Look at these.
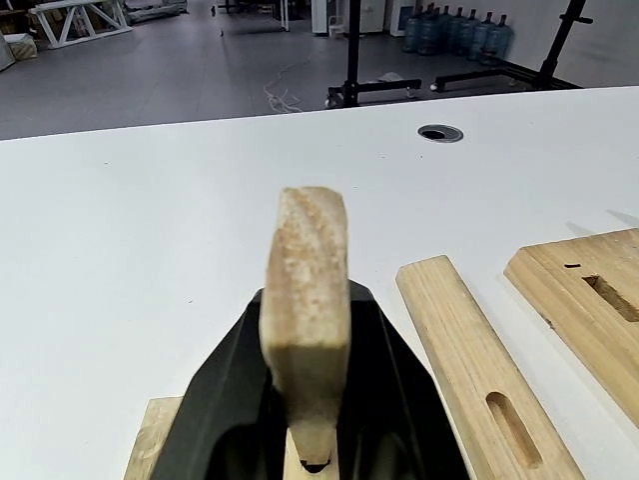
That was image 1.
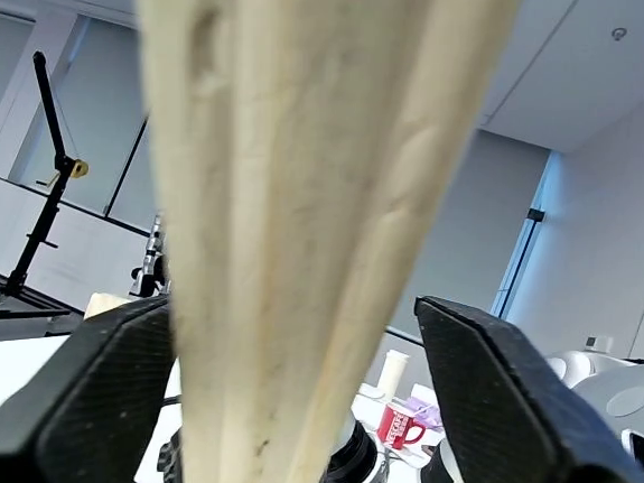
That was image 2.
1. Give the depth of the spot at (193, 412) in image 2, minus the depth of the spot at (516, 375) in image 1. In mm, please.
-58 millimeters
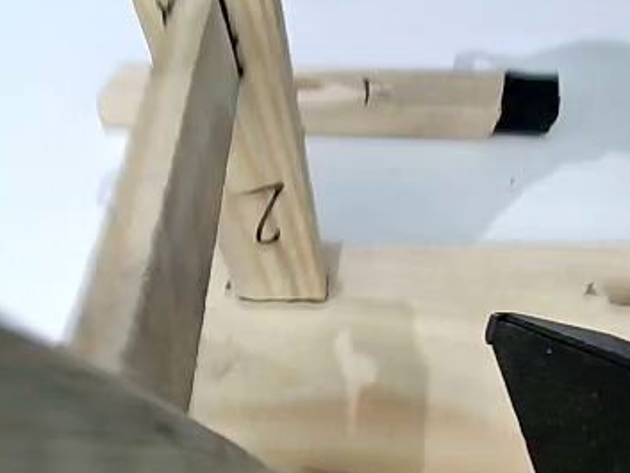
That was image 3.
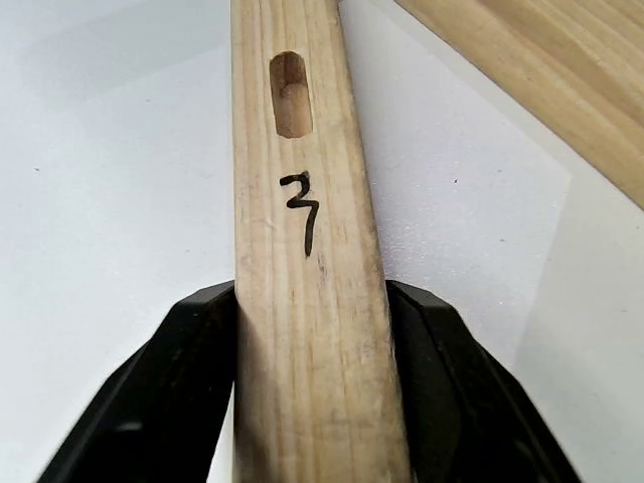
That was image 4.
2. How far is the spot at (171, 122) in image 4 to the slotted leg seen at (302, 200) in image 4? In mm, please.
About 84 millimeters
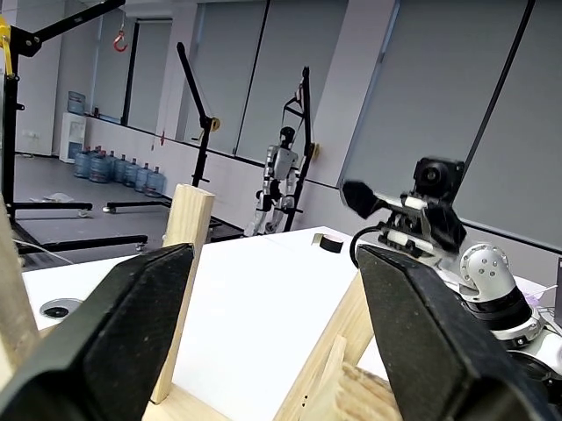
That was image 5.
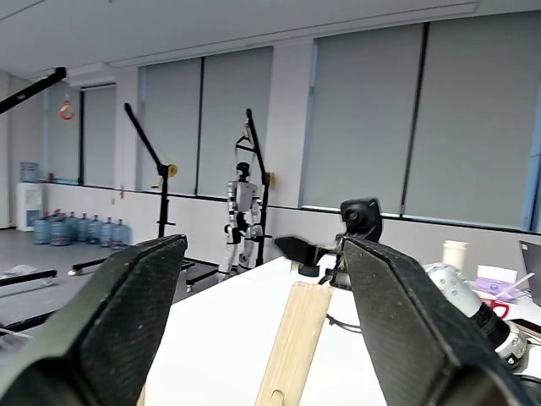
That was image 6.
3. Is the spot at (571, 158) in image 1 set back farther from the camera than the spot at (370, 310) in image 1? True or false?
True
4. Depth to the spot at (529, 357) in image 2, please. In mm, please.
About 66 millimeters
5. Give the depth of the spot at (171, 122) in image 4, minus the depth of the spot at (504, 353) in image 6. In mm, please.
-161 millimeters
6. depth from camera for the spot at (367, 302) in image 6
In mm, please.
About 81 millimeters
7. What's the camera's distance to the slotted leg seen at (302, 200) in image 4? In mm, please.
About 93 millimeters
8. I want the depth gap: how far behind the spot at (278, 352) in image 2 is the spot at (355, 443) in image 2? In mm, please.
About 244 millimeters
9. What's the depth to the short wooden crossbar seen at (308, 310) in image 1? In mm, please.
About 53 millimeters
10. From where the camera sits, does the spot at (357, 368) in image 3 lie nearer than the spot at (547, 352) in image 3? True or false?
False
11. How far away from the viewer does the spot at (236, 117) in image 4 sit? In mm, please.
About 106 millimeters
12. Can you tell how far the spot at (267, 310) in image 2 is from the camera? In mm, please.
About 65 millimeters
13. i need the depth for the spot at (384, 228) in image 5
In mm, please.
About 305 millimeters
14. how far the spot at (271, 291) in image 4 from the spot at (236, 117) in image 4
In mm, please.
About 65 millimeters
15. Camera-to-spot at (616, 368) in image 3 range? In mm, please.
About 72 millimeters
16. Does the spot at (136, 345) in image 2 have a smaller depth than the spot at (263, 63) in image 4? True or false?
True
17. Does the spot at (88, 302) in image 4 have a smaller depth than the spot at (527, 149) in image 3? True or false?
True
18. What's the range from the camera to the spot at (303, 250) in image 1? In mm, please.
About 60 millimeters
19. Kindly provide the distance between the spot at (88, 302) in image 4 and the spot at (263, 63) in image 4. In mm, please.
About 107 millimeters
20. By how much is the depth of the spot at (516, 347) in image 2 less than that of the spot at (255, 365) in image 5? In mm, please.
298 millimeters
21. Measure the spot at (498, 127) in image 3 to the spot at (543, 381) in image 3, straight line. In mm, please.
About 228 millimeters
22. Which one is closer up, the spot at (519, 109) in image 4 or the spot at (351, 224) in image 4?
The spot at (351, 224) in image 4
